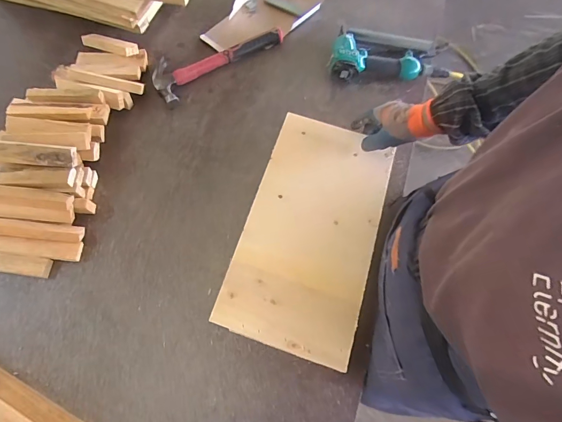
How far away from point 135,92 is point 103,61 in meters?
0.110

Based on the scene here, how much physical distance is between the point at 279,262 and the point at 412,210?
228mm

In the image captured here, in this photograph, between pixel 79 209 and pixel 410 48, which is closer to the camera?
pixel 79 209

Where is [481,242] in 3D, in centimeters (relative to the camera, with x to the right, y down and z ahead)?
(17.0, 2.7, 31.7)

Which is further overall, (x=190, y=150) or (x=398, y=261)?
(x=190, y=150)

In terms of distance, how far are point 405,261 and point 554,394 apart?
23.0 cm

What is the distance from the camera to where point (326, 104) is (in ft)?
2.564

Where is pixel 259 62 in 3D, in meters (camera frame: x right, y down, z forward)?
(-0.053, -0.344, 0.800)

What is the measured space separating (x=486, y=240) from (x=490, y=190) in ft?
0.160

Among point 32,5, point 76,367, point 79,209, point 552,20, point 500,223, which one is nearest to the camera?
point 500,223

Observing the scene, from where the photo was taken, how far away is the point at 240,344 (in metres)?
0.561

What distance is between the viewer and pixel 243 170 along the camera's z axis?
0.687 m

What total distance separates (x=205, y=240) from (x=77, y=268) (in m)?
0.235

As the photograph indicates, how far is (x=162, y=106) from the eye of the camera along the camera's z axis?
728 millimetres

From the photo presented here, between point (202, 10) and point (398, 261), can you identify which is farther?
point (202, 10)

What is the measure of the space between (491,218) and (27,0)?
3.563 feet

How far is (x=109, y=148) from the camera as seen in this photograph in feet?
2.221

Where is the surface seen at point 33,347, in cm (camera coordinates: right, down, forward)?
(-40.6, 22.3, 52.4)

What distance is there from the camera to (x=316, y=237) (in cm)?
63.0

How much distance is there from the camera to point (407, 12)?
952 millimetres

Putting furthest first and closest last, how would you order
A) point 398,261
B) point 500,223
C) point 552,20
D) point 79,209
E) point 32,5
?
point 552,20
point 32,5
point 79,209
point 398,261
point 500,223

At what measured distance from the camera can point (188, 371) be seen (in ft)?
1.764

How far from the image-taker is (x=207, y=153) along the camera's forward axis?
69.8 cm
